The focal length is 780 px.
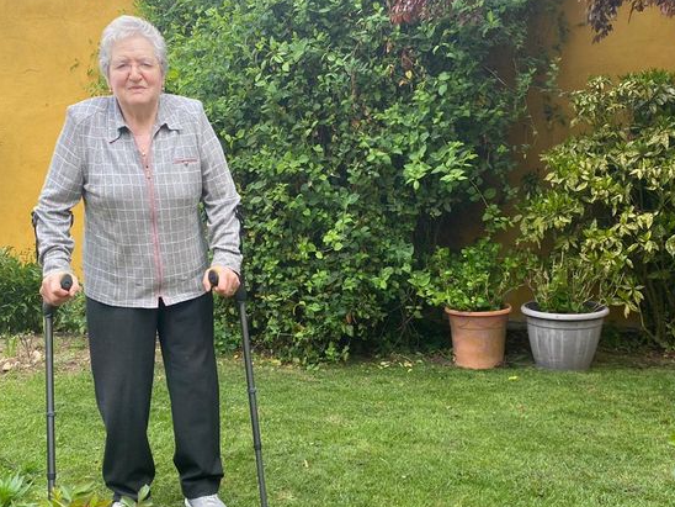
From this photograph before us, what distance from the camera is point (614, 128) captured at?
205 inches

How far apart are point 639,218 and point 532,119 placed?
4.07 feet

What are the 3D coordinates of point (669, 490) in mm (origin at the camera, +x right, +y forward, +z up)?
(1319, 3066, -940)

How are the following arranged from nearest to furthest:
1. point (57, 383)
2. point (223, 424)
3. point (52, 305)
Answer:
point (52, 305)
point (223, 424)
point (57, 383)

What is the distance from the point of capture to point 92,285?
282cm

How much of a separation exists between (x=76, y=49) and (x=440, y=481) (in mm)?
5588

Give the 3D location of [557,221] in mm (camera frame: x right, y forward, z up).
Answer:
(1404, 4968, 204)

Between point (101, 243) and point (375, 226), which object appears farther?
point (375, 226)

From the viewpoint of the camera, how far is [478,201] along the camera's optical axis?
5.81 metres

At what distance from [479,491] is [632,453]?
2.78ft

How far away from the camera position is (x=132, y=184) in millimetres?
2731

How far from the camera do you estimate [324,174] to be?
16.7 ft

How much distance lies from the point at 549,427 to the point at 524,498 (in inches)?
35.7

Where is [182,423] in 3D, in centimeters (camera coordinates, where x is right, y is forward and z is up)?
(-59, 295, -65)

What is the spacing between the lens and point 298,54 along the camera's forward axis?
4986mm

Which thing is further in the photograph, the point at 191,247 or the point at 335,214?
the point at 335,214

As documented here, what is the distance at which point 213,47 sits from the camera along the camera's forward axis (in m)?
5.44

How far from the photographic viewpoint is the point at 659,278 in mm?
5179

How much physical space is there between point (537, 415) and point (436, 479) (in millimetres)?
1033

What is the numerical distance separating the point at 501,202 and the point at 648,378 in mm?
1682

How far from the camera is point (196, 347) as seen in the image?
2.93 metres

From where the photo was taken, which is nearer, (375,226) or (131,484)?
(131,484)

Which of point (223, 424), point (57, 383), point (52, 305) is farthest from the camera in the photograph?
point (57, 383)
